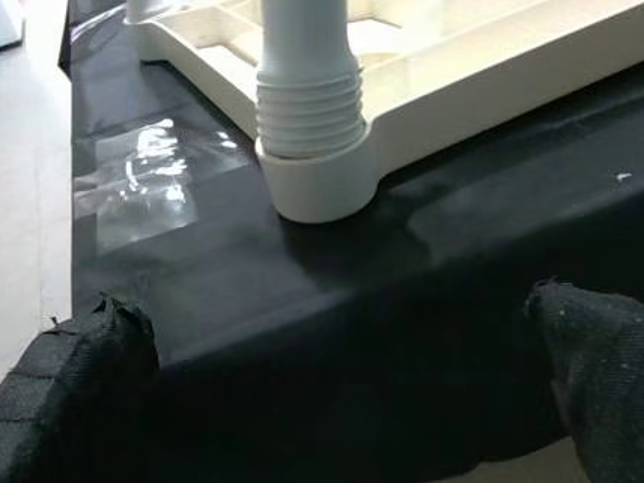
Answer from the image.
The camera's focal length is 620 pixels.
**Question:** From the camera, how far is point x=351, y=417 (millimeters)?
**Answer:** 226mm.

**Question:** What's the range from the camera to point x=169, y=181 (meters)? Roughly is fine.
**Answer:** 0.33m.

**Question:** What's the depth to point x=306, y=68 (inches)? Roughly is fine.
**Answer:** 9in.

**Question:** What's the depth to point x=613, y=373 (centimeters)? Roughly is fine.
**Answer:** 8cm.

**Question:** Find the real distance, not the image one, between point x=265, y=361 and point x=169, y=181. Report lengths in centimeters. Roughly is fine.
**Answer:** 15cm.

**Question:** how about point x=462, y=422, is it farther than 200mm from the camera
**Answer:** Yes.

